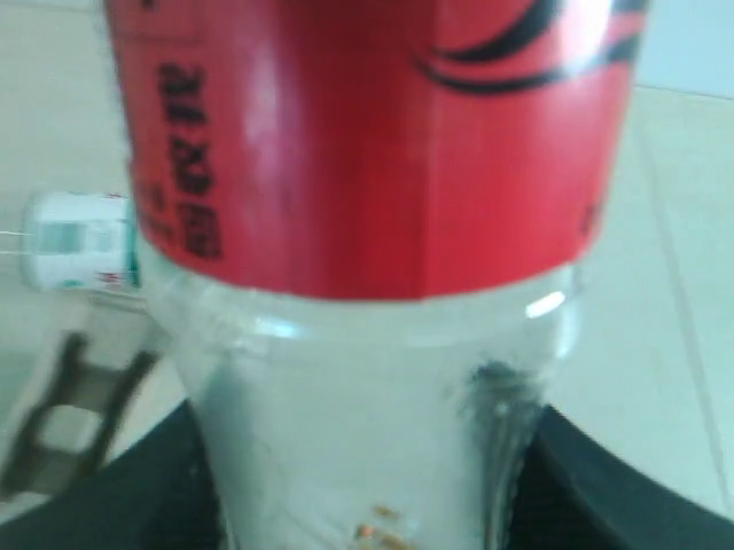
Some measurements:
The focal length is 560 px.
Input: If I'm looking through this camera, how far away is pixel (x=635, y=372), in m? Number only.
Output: 0.446
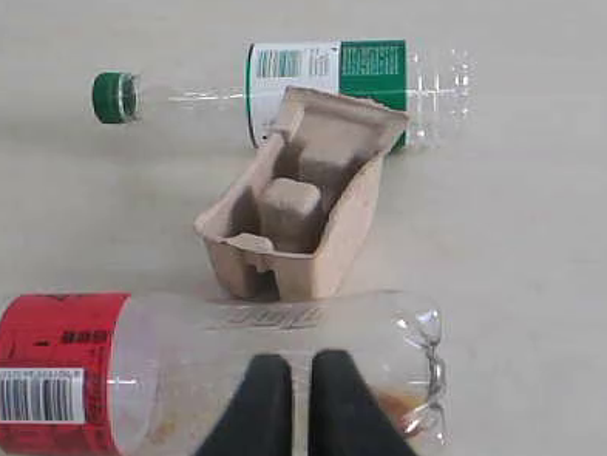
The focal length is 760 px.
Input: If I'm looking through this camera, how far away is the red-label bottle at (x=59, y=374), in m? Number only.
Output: 0.276
